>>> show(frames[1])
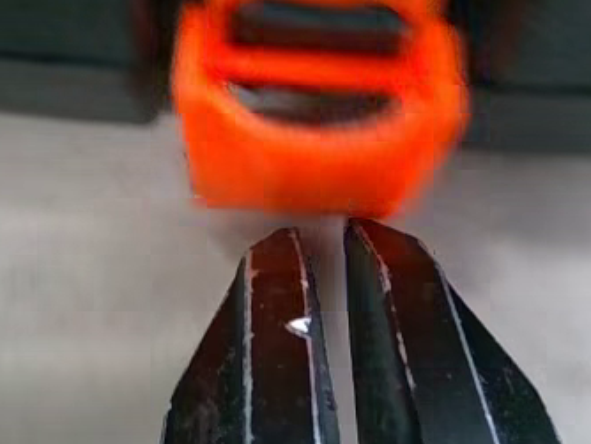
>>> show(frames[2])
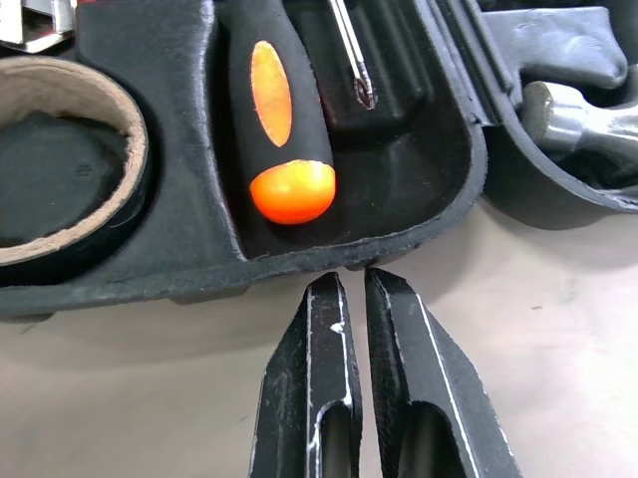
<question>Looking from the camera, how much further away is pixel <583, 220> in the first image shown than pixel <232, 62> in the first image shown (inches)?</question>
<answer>1.3 inches</answer>
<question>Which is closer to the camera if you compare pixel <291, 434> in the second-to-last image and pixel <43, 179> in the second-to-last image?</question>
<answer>pixel <291, 434> in the second-to-last image</answer>
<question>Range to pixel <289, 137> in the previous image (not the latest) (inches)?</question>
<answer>3.0 inches</answer>
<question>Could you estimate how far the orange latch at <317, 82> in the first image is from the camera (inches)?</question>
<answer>3.0 inches</answer>
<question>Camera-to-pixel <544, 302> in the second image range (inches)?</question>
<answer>4.2 inches</answer>
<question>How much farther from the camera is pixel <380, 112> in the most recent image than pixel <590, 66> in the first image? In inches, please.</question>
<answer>1.2 inches</answer>
